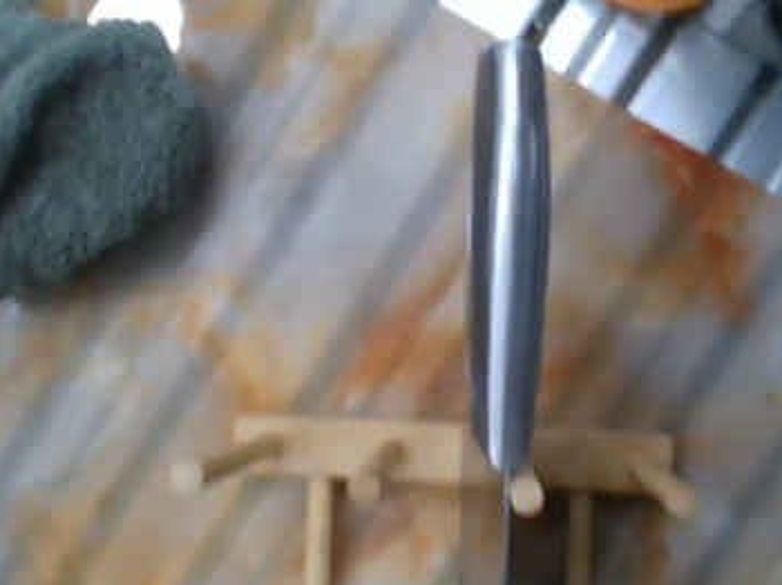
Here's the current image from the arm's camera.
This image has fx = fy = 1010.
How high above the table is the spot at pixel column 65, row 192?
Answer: Approximately 44 mm
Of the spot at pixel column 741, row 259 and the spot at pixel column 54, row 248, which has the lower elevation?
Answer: The spot at pixel column 741, row 259
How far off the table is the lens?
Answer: Approximately 370 mm
